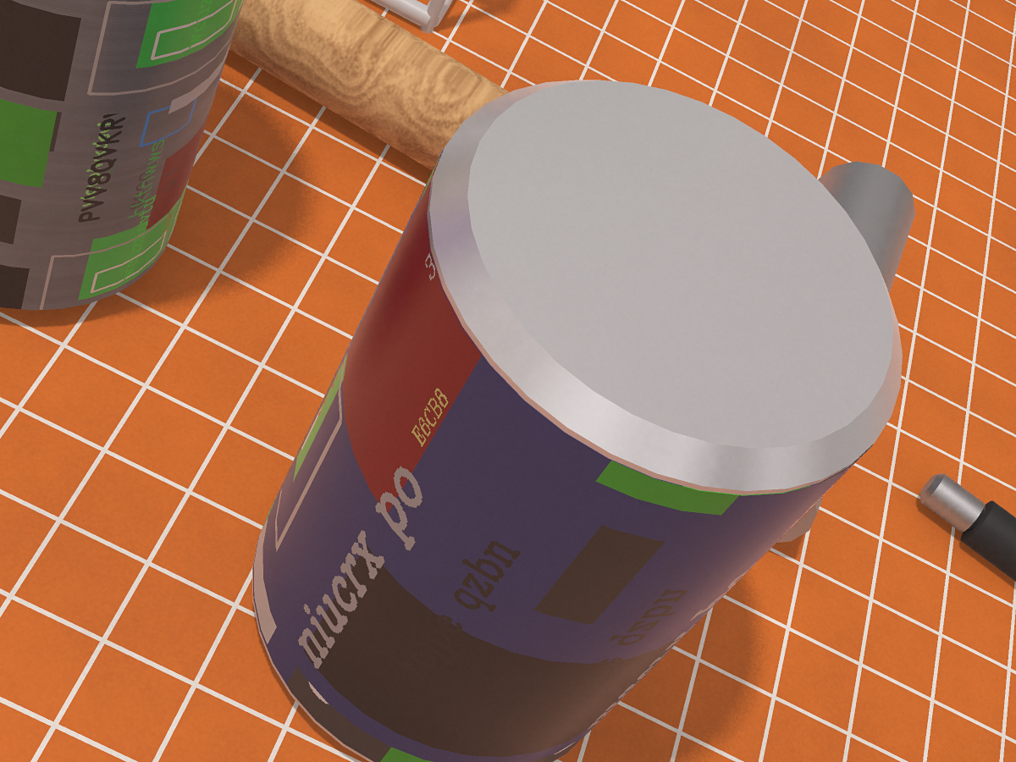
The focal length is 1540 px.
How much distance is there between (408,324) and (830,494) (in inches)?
6.72

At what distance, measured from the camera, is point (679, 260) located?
21.5 cm

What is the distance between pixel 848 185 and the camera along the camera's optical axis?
1.266ft

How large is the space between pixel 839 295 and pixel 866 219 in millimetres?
160

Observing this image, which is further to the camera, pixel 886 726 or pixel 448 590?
pixel 886 726

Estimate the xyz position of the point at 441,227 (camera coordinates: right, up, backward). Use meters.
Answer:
(-0.009, 0.021, -0.206)

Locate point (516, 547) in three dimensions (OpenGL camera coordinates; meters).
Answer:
(0.001, -0.023, -0.215)

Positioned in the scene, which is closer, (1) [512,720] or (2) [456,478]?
(2) [456,478]

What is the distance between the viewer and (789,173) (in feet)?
0.773

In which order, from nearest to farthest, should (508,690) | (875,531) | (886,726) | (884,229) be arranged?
(508,690) → (886,726) → (875,531) → (884,229)

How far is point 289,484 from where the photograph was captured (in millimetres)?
267

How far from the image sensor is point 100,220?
283 mm

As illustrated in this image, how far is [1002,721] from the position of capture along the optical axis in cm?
33.4

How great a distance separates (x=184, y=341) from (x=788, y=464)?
6.01 inches

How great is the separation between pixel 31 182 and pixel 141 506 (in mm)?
63

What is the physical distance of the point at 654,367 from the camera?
201 mm

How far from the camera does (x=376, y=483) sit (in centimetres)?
22.8

